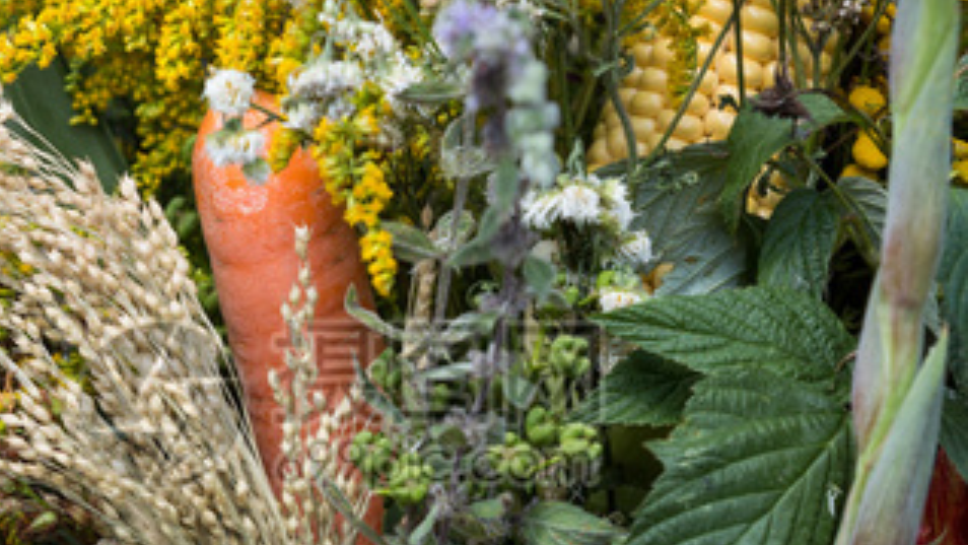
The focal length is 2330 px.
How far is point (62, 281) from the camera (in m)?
0.503
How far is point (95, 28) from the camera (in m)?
0.550
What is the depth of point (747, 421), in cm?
44.6
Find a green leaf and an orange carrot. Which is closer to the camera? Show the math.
Green leaf: at (735, 516), depth: about 44.1 cm
Orange carrot: at (275, 275), depth: about 55.2 cm
Comparison: 44.1 < 55.2
Closer: green leaf
